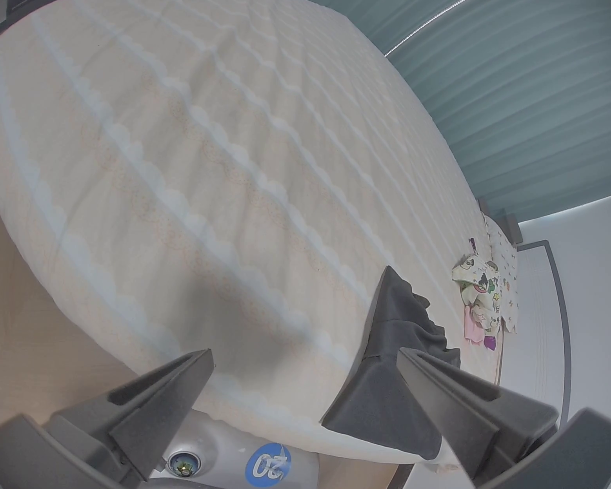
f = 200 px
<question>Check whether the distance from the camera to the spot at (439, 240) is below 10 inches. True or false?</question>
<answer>false</answer>
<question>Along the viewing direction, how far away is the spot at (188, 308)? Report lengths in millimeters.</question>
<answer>around 122 millimeters</answer>
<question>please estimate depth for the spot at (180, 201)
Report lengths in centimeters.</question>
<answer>around 14 centimeters</answer>
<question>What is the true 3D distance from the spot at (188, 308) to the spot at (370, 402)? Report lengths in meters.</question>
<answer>around 0.20 meters</answer>
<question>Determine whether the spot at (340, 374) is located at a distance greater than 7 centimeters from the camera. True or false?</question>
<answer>true</answer>
